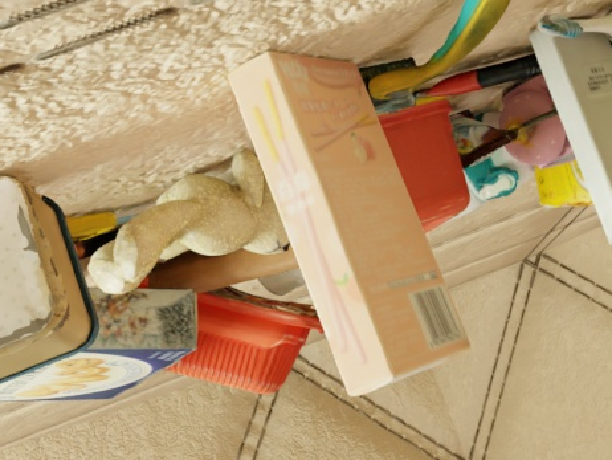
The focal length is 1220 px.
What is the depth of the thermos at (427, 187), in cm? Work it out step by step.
Edges: (260, 280), (515, 166)
Actual span across the view ≈ 20.9 cm
Span in pixels = √((515 − 260)² + (280 − 166)²) = 279 px
Distance from the camera = focal length × actual span ÷ span in pixels = 1220 × 20.9 ÷ 279 = 91.4 cm
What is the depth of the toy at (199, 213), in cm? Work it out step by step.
Edges: (85, 272), (274, 201)
Actual span across the view ≈ 11.9 cm
Span in pixels = √((274 − 85)² + (272 − 201)²) = 202 px
Distance from the camera = focal length × actual span ÷ span in pixels = 1220 × 11.9 ÷ 202 = 71.9 cm
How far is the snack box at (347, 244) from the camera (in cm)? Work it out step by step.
Edges: (280, 52), (408, 375)
Actual span across the view ≈ 16.3 cm
Span in pixels = √((408 − 280)² + (375 − 52)²) = 347 px
Distance from the camera = focal length × actual span ÷ span in pixels = 1220 × 16.3 ÷ 347 = 57.3 cm
